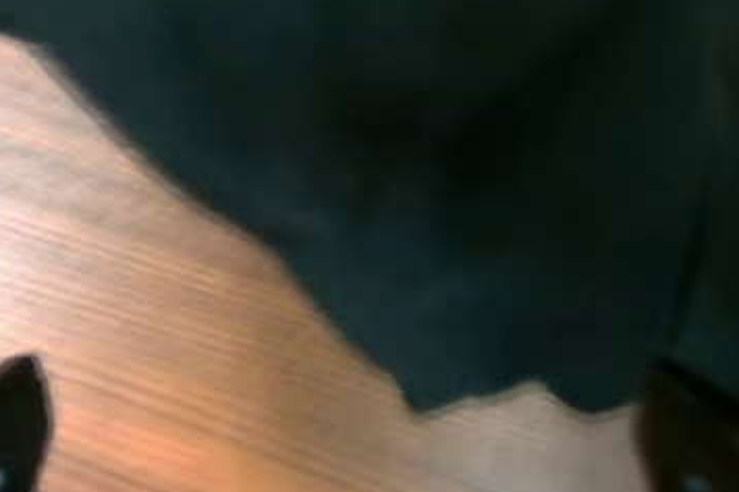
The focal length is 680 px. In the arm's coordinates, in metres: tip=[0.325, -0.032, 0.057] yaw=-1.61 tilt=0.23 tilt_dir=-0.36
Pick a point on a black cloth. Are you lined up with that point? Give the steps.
Black cloth: pixel (546, 36)
Where the gripper would land: (325, 239)
Error right in the image ~ 0.048 m
Error up in the image ~ 0.046 m
Image right, in the arm's axes = (cos(yaw), sin(yaw)) = (cos(-1.61), sin(-1.61)) = (-0.039, -0.999)
Image up, in the arm's axes = (-sin(yaw), cos(yaw)) = (0.999, -0.039)
Move = error right * image right + error up * image up = 0.048 * (-0.039, -0.999) + 0.046 * (0.999, -0.039) = (0.044, -0.050) m
New position = tip + move = (0.325, -0.032) + (0.044, -0.050) = (0.369, -0.082) m
Length of the move = sqrt(0.044**2 + (-0.050)**2) = 0.067 m
Lined up (within 0.02 m)? 0.067 >= 0.02, so no
